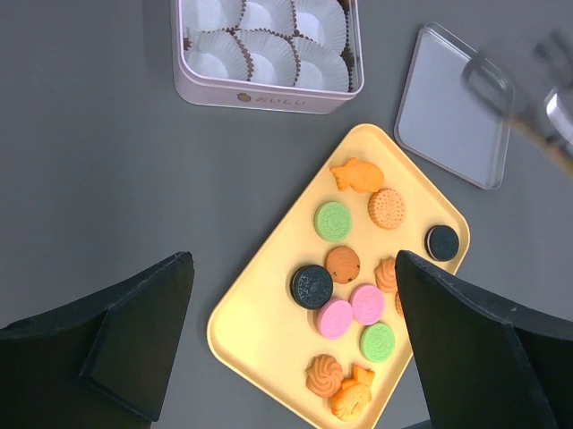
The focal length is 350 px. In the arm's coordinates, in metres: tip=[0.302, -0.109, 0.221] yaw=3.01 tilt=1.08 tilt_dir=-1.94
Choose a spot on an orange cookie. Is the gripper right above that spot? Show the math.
Orange cookie: pixel (387, 206)
Going straight down, the gripper lands at: (211, 265)
Gap right in the image ≈ 0.198 m
Gap up in the image ≈ 0.070 m
Image right, in the arm's axes = (cos(yaw), sin(yaw)) = (cos(3.01), sin(3.01)) = (-0.991, 0.131)
Image up, in the arm's axes = (-sin(yaw), cos(yaw)) = (-0.131, -0.991)
Move = gap right · image right + gap up · image up = 0.198 · (-0.991, 0.131) + 0.070 · (-0.131, -0.991) = (-0.205, -0.043) m
New position = tip + move = (0.302, -0.109) + (-0.205, -0.043) = (0.097, -0.152) m
Length of the move = √((-0.205)² + (-0.043)²) = 0.209 m
Lined up (within 0.02 m)? 0.209 ≥ 0.02, so no
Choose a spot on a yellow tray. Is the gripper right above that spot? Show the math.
Yellow tray: pixel (265, 337)
Going straight down, the gripper lands at: (211, 265)
Gap right in the image ≈ 0.056 m
Gap up in the image ≈ -0.069 m
Image right, in the arm's axes = (cos(yaw), sin(yaw)) = (cos(3.01), sin(3.01)) = (-0.991, 0.131)
Image up, in the arm's axes = (-sin(yaw), cos(yaw)) = (-0.131, -0.991)
Move = gap right · image right + gap up · image up = 0.056 · (-0.991, 0.131) + (-0.069) · (-0.131, -0.991) = (-0.046, 0.076) m
New position = tip + move = (0.302, -0.109) + (-0.046, 0.076) = (0.256, -0.033) m
Length of the move = √((-0.046)² + 0.076²) = 0.089 m
Lined up (within 0.02 m)? 0.089 ≥ 0.02, so no
